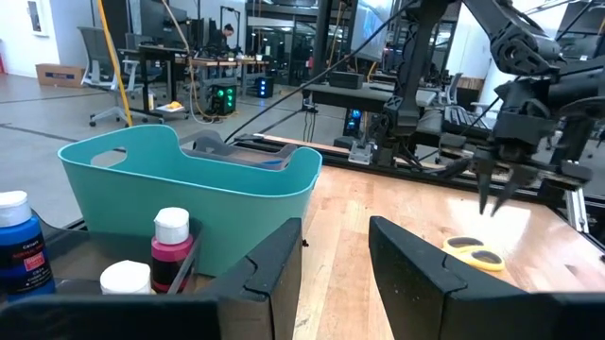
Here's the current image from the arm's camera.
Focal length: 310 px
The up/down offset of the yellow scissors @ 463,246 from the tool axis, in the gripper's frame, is 8 inches down.
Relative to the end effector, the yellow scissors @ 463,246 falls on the right.
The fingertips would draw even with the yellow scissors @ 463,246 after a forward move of 12 inches.
